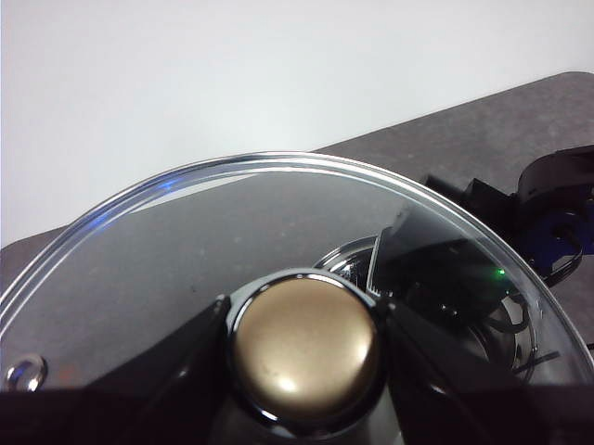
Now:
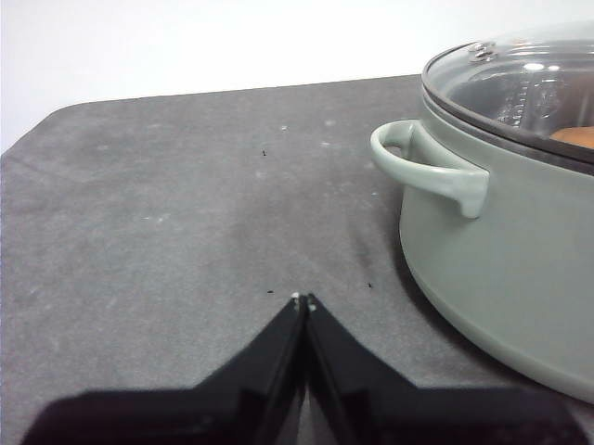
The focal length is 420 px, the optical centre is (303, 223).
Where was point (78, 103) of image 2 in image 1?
[15, 244]
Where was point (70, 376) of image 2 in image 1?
out of view
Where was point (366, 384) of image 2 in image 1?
on the gripper
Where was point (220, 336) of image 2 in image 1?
out of view
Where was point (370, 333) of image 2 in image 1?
out of view
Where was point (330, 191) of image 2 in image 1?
hidden
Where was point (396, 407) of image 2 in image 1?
on the gripper
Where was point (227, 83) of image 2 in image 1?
hidden
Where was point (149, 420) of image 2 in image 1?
on the gripper
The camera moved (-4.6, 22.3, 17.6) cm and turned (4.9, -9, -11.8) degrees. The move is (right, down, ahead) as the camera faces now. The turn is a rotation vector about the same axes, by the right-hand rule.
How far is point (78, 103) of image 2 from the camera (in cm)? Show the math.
In image 1: (15, 244)
Lens distortion: small
With the camera's turn undone = (15, 244) rotated by (-4.9, 9, 11.8) degrees = (101, 229)
Disparity in y = 229 - 103 = 126 px
Pixels from centre = 229 - 223 = 6 px
Depth = (focal length · move down - pixels from centre · move ahead) / disparity = (420 · 22.3 - 6 · 17.6) / 126 = (9366 - 105.6) / 126 = 9260.4 / 126 = 73.5 cm
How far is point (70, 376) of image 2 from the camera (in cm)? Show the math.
In image 1: out of view, so can't triangulate
Depth ≈ 26.1 cm
